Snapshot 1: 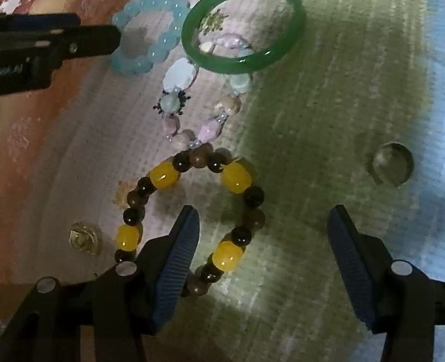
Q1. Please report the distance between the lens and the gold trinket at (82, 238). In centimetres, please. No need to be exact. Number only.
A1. 16

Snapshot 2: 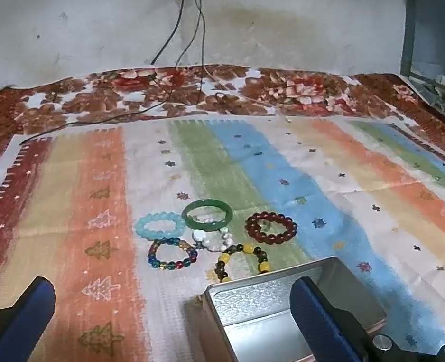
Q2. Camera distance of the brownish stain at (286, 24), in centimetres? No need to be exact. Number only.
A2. 114

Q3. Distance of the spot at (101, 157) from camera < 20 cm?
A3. No

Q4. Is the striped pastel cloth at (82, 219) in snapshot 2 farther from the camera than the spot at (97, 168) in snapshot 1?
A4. Yes

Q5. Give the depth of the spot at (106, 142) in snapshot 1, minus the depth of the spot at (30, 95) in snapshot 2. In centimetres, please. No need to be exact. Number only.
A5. -70

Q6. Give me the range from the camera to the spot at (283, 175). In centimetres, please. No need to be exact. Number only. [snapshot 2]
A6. 56

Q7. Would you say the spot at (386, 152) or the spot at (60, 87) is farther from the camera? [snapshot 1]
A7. spot at (60, 87)

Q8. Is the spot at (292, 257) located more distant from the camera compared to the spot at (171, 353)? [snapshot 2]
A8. Yes

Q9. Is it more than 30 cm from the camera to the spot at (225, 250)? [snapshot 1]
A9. No

